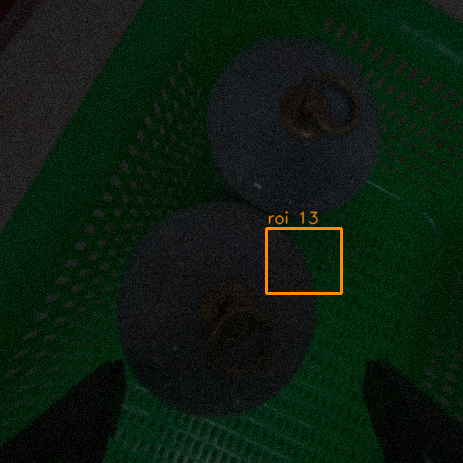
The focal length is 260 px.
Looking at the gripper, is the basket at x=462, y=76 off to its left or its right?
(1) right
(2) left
(1)
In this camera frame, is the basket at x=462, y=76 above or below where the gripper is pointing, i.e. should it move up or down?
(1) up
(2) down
(1)
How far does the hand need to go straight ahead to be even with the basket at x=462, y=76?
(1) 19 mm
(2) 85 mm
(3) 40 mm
(2)
